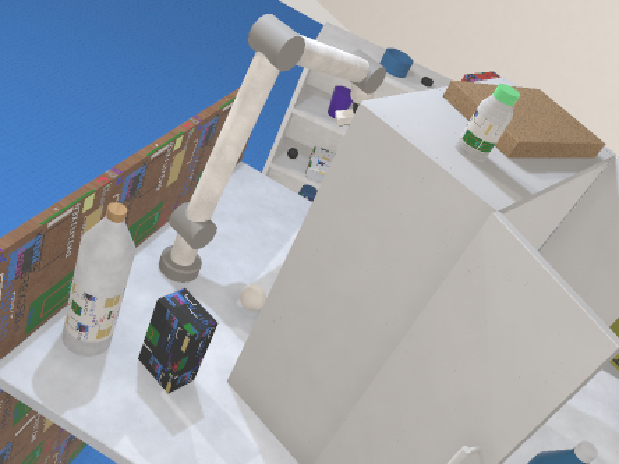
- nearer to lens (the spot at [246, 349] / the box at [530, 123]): the box at [530, 123]
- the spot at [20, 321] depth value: 109.1 cm
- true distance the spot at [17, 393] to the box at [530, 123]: 92.0 cm
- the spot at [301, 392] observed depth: 110.4 cm
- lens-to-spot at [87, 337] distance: 112.9 cm
